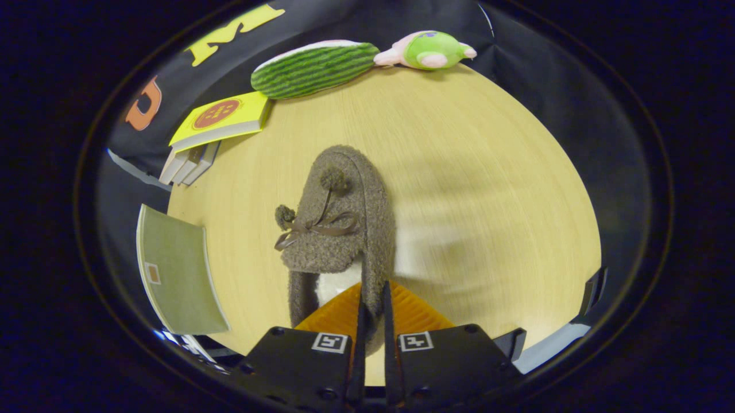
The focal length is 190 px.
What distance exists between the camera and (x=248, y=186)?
0.842 feet

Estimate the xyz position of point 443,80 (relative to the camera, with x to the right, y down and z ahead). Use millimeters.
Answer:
(142, -298, 263)

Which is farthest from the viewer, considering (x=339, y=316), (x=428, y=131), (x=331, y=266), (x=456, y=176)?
(x=428, y=131)

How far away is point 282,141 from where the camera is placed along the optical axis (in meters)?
0.276

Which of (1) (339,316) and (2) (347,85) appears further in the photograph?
(2) (347,85)

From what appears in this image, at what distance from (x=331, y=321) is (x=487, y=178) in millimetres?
214

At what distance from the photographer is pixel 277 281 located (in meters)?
0.187

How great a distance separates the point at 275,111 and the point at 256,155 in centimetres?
16.2

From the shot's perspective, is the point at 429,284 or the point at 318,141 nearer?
the point at 429,284

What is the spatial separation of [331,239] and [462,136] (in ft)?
0.698

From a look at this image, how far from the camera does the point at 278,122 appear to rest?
310 mm

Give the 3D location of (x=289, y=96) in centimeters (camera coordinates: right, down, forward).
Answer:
(-19.8, -30.4, 32.3)

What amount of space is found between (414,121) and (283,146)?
214mm

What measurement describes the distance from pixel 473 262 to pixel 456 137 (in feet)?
0.570

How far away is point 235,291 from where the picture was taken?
0.194m

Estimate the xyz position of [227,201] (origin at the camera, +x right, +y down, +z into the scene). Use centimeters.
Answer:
(-26.7, -1.4, 26.1)

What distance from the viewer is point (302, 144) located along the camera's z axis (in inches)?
10.19

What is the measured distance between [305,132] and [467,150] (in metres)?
0.249

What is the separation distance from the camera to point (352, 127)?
0.248m

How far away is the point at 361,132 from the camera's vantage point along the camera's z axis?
0.786 ft

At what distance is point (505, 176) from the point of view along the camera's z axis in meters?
0.175

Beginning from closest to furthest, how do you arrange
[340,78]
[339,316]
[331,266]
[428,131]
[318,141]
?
1. [339,316]
2. [331,266]
3. [428,131]
4. [318,141]
5. [340,78]

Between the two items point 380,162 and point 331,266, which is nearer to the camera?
point 331,266
